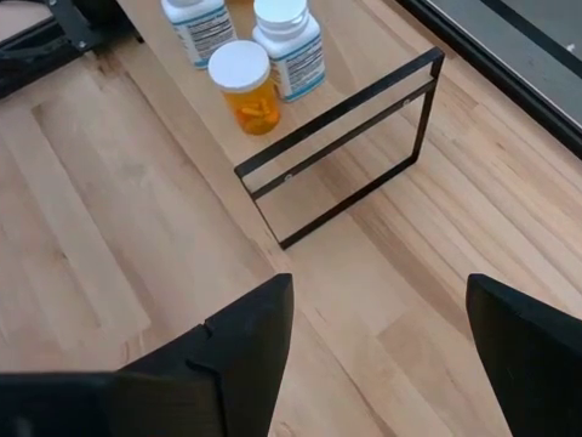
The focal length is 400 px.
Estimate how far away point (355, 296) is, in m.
0.441
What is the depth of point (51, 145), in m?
0.523
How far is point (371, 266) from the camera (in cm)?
45.3
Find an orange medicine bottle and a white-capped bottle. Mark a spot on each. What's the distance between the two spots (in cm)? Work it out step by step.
Orange medicine bottle: pixel (238, 66), depth ≈ 29.2 cm
White-capped bottle: pixel (286, 30), depth ≈ 29.0 cm
Gap in the image plane ≈ 4.4 cm
Depth gap = 29.2 - 29.0 = 0.2 cm
Total distance = √(gap in the image plane² + depth gap²) = √(4.4² + 0.2²) = 4.4 cm
